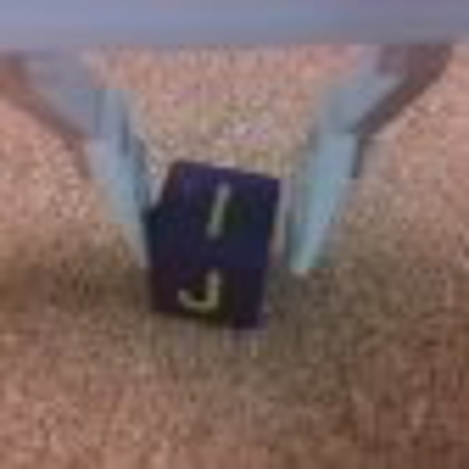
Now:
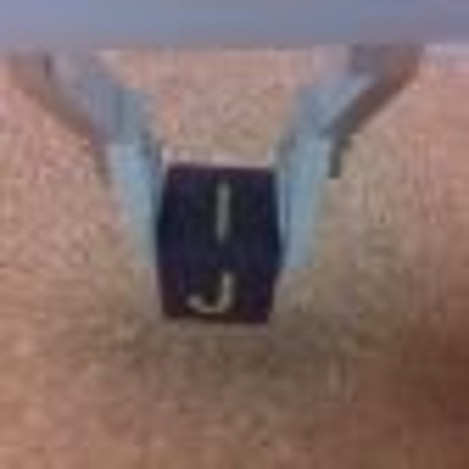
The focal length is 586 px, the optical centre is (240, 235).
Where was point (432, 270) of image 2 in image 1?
out of view
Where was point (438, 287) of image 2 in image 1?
out of view
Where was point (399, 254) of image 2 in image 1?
out of view
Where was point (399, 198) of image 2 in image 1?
out of view
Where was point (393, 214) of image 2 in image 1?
out of view
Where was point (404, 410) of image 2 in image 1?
out of view
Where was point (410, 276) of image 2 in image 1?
out of view
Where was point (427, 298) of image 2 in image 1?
out of view
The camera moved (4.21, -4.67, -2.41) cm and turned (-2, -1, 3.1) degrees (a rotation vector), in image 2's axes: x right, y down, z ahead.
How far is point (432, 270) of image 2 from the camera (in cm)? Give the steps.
In image 1: out of view, so can't triangulate
Depth ≈ 25.5 cm
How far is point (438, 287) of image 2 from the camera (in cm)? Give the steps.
In image 1: out of view, so can't triangulate
Depth ≈ 25.0 cm
